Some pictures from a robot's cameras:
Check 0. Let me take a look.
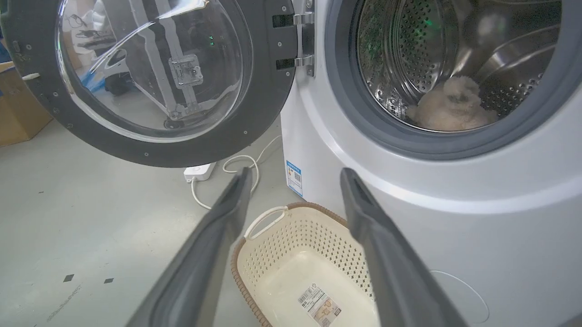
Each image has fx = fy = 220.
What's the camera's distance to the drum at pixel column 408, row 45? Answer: 64.2 centimetres
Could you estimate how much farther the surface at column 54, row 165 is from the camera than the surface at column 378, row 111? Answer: 58.2 centimetres
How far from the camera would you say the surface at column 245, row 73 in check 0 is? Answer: 41.4 centimetres
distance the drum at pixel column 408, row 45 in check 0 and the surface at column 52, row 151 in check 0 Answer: 177.5 centimetres
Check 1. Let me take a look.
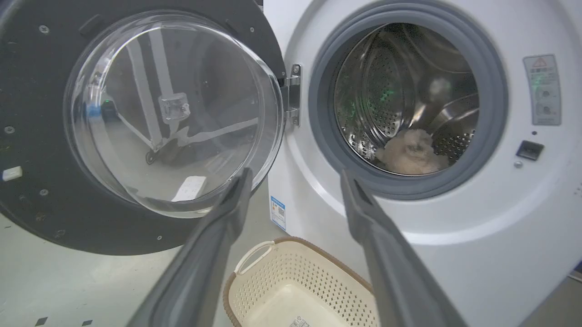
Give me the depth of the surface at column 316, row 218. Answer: 59.7 centimetres
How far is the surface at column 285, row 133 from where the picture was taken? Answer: 58.6 centimetres
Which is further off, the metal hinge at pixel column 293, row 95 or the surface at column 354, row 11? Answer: the metal hinge at pixel column 293, row 95
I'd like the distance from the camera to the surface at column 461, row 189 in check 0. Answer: 32.8 centimetres
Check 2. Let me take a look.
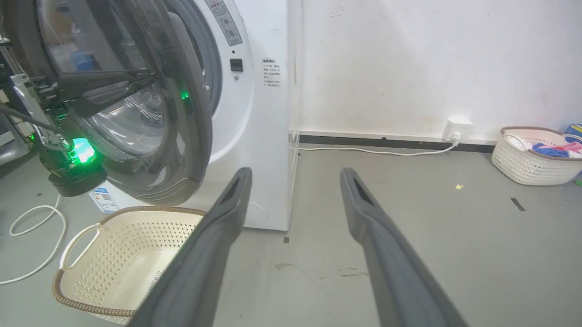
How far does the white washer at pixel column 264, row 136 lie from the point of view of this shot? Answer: 46.8 centimetres
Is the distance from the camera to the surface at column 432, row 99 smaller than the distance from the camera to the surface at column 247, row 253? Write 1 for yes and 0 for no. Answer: 0
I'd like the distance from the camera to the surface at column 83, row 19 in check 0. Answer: 30.5 centimetres
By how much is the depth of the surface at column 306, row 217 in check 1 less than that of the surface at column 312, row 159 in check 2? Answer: 37.1 centimetres
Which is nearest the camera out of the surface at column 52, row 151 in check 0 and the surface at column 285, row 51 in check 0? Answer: the surface at column 285, row 51 in check 0
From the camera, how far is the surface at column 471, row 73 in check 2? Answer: 84.1 centimetres
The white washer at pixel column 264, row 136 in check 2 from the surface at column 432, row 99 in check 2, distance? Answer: 81.2 centimetres
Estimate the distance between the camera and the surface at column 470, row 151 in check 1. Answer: 31.4 centimetres
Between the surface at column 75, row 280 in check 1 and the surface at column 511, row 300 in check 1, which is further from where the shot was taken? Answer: the surface at column 75, row 280 in check 1
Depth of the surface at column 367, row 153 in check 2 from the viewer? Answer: 103.1 centimetres
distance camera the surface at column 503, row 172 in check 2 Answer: 90.0 centimetres
